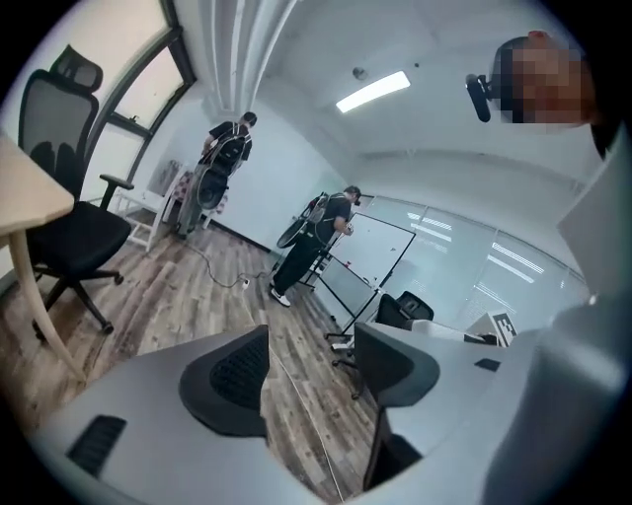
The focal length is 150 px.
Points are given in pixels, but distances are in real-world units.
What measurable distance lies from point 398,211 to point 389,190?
1.881 feet

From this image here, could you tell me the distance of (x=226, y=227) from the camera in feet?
9.07

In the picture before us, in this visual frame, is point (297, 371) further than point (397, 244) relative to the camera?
No

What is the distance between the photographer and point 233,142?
127.5 cm

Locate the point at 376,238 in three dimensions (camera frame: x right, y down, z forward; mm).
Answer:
(941, -233, 2078)

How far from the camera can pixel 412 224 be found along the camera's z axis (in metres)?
2.09

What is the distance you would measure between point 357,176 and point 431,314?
3.69 metres

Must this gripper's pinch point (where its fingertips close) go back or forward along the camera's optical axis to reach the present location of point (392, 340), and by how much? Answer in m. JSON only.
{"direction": "back", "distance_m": 0.049}

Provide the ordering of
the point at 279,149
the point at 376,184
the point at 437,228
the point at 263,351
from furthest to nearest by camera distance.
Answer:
the point at 376,184
the point at 279,149
the point at 437,228
the point at 263,351

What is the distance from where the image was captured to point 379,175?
2.99 m

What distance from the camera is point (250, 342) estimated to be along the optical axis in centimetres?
7.1

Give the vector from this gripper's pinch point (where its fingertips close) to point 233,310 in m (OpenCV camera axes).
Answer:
(-0.723, 0.458, 1.109)

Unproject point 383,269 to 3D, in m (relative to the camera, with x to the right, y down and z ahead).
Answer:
(0.910, 0.201, 1.796)

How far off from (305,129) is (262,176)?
1382 mm

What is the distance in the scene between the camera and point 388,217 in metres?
2.47

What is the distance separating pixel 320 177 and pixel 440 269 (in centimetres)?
294.6

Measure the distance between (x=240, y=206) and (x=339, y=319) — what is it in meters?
2.78

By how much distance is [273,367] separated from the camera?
932 millimetres

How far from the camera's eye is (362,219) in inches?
95.46

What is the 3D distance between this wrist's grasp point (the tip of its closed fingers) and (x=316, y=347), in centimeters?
164.4

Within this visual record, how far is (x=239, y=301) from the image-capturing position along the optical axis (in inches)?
54.22

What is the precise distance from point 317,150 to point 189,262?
3.21 metres

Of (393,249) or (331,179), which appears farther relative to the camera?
(331,179)

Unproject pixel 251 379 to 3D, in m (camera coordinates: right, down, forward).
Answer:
(-0.035, 0.071, 0.067)

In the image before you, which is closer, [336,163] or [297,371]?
[297,371]

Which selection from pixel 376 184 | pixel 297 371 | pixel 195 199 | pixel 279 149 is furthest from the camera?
pixel 376 184

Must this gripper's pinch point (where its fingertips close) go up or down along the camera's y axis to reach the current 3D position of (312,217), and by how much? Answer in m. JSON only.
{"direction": "up", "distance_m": 0.474}
